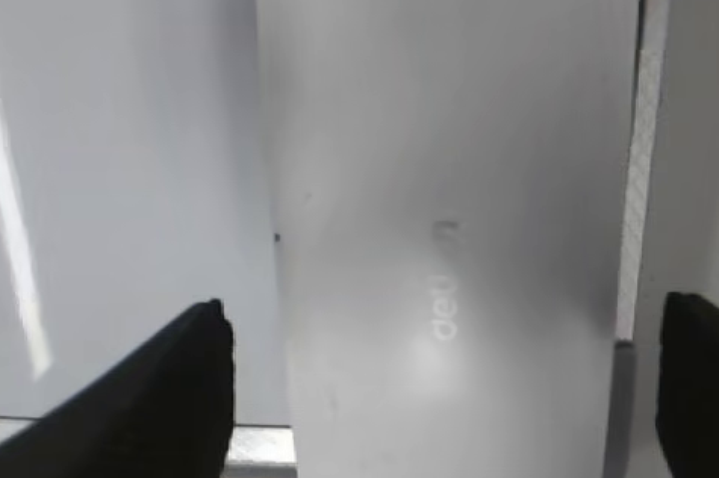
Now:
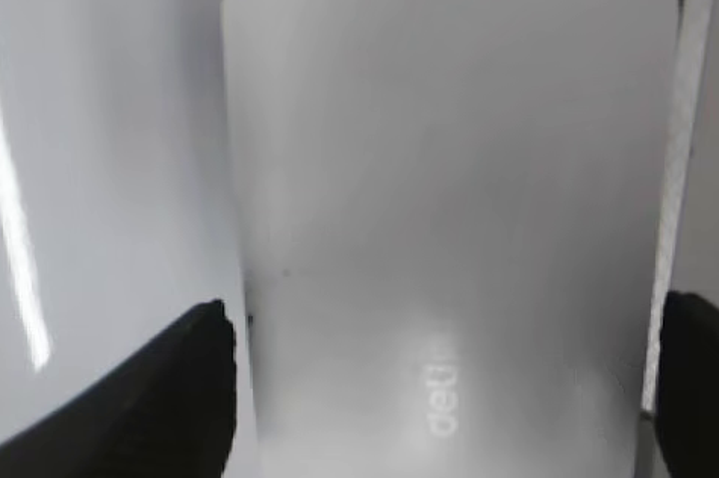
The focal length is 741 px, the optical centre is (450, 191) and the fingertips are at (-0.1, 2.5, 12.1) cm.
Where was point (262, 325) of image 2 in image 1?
[287, 242]
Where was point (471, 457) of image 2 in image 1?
[470, 368]
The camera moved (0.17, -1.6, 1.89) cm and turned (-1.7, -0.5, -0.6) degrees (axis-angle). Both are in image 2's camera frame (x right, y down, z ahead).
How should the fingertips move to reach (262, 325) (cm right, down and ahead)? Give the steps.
Match in image 1: (287, 242)
Lens distortion: small
With the camera's turn undone = (287, 242) rotated by (1.7, 0.5, 0.6) degrees = (294, 218)
Disparity in y = 218 - 325 = -107 px
Pixels from centre = 218 - 191 = 27 px
Depth = (focal length × move down - pixels from centre × move ahead) / disparity = (741 × (-1.6) - 27 × 1.89) / (-107) = (-1185.6 - 51.03) / (-107) = -1236.63 / (-107) = 11.6 cm
Right of the camera = (x - centre x) × depth / focal length = (262 - 450) × 11.6 / 741 = -2.9 cm
Down from the camera = (y - centre y) × depth / focal length = (325 - 191) × 11.6 / 741 = 2.1 cm
From the fingertips = (right, down, depth) - fingertips = (-2.9, 2.1, 11.6) - (-0.1, 2.5, 12.1) = (-2.8, -0.4, -0.5) cm
If I closed now, would that point be between the fingertips? maybe
